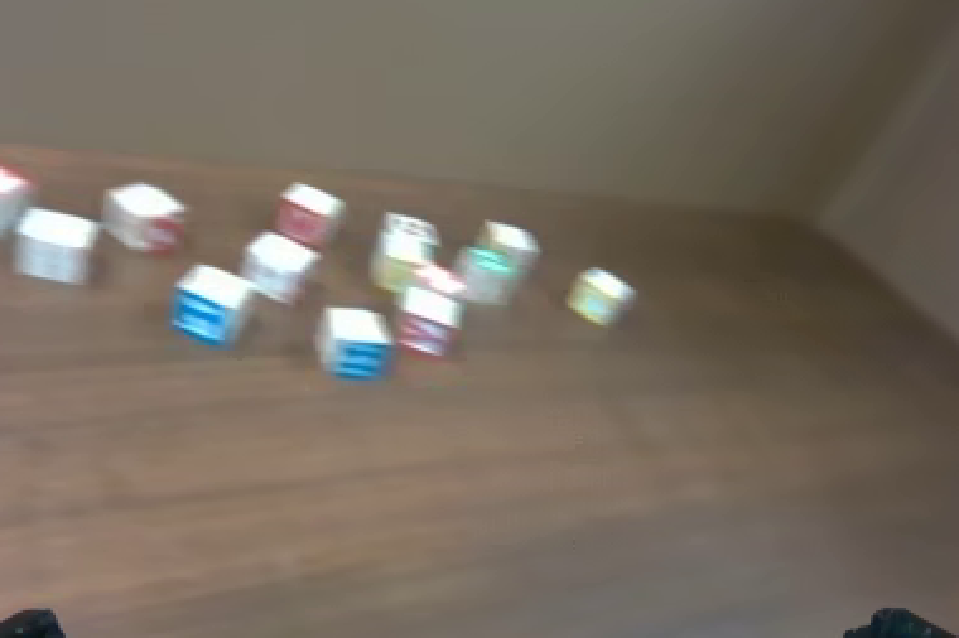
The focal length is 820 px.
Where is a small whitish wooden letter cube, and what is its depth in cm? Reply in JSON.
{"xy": [54, 233], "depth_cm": 46.7}
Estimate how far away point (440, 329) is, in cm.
53.9
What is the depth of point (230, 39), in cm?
58.9
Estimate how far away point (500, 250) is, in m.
0.651
